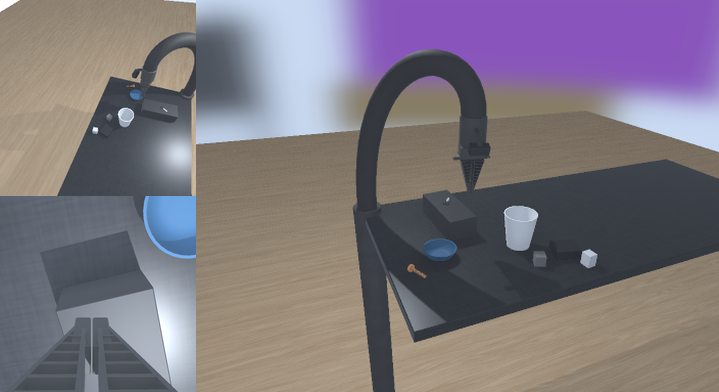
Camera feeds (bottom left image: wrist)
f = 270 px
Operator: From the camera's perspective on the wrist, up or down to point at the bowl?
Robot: Should be up.
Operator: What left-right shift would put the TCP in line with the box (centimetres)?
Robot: 2.7cm right, more or less.
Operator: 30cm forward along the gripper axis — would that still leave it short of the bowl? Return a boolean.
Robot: False
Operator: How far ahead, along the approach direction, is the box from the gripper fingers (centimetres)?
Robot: That'd be 9.1cm.
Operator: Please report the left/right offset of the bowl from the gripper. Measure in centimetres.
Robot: Close to 10.0cm right.
